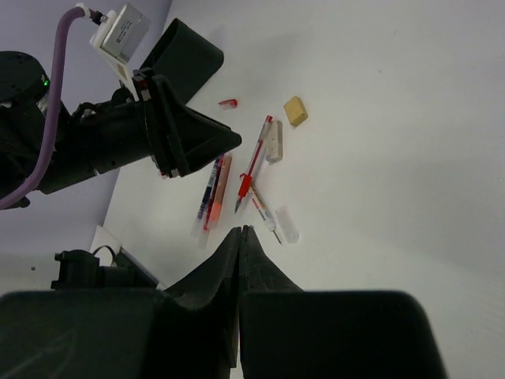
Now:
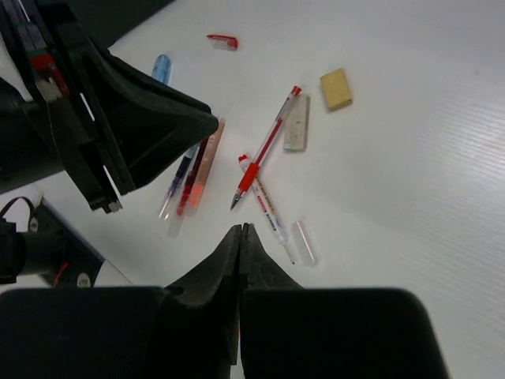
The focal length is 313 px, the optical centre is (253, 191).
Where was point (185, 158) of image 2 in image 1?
[208, 187]
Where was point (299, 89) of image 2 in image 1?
[271, 117]
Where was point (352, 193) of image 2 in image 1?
[313, 179]
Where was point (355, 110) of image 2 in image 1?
[309, 121]
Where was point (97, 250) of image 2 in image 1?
[154, 275]
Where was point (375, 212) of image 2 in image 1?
[330, 187]
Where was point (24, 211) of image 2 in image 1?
[108, 256]
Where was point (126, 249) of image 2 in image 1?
[172, 267]
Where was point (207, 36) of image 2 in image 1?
[219, 103]
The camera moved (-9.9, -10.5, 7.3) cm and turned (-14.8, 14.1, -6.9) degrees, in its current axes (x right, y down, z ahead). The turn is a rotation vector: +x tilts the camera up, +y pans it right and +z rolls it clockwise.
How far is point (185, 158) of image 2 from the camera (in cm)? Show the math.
Same point in image 1: (208, 187)
Lens distortion: small
With the camera's turn undone = (208, 187) rotated by (14.8, -14.1, 6.9) degrees = (127, 89)
Shift in y = 89 - 158 = -69 px
Pixels from centre = 89 - 191 = -102 px
Depth = (focal length · move down - pixels from centre · move ahead) / shift = (313 · (-10.5) - (-102) · 7.3) / (-69) = (-3286.5 - (-744.6)) / (-69) = -2541.9 / (-69) = 36.8 cm
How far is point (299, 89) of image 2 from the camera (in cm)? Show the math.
Same point in image 1: (271, 117)
Lens distortion: small
With the camera's turn undone = (271, 117) rotated by (14.8, -14.1, 6.9) degrees = (206, 20)
Shift in x = 206 - 299 = -93 px
Pixels from centre = 206 - 253 = -47 px
Depth = (focal length · move right - pixels from centre · move ahead) / shift = (313 · (-9.9) - (-47) · 7.3) / (-93) = (-3098.7 - (-343.1)) / (-93) = -2755.6 / (-93) = 29.6 cm
